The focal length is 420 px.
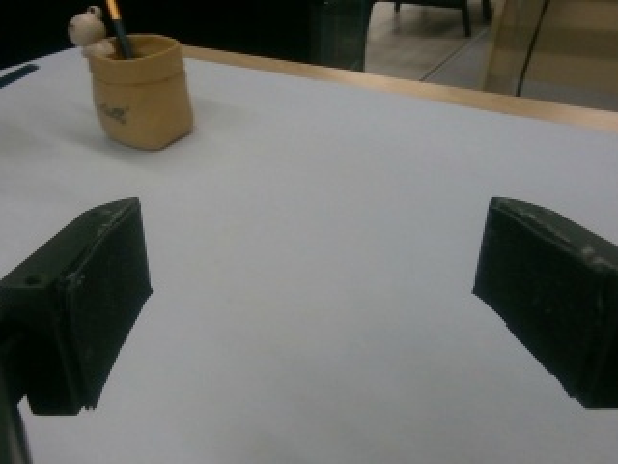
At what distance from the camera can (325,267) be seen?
24.0cm

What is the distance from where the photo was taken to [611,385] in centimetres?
7.7

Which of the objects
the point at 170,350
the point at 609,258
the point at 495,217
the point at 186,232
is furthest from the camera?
the point at 186,232

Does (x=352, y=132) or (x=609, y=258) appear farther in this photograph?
(x=352, y=132)

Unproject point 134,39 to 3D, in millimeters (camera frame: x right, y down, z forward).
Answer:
(-152, -167, 355)

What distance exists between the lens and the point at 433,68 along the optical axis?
8.313 feet

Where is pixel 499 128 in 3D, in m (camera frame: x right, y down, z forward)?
(0.164, -0.090, 0.373)

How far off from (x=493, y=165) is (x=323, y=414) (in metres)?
0.237

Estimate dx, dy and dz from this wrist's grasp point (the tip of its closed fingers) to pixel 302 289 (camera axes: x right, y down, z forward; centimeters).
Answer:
(-0.6, 2.4, 11.5)

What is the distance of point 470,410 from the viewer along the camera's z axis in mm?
174

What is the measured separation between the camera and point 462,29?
10.467 feet

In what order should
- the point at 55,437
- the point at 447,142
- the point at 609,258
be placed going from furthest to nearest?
the point at 447,142 → the point at 55,437 → the point at 609,258

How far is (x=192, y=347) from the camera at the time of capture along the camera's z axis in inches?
7.83

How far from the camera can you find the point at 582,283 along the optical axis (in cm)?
7.7

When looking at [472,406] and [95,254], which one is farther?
[472,406]

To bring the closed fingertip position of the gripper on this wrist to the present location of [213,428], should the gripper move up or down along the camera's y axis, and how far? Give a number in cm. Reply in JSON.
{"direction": "down", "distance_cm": 7.3}

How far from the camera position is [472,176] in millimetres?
312

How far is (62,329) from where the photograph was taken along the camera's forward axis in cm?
6.7

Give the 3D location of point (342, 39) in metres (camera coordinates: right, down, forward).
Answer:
(0.148, -0.859, 1.882)

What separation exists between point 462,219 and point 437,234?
0.025m

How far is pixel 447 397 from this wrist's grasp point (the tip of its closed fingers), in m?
0.106

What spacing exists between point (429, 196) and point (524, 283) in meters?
0.209

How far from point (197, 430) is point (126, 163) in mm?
242

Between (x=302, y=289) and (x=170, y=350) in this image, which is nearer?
(x=170, y=350)

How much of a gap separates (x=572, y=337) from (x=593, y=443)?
11.8 centimetres

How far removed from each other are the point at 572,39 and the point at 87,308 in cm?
160.0

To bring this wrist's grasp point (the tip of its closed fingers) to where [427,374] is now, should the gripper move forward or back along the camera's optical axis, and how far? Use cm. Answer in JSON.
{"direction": "forward", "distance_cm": 7.4}
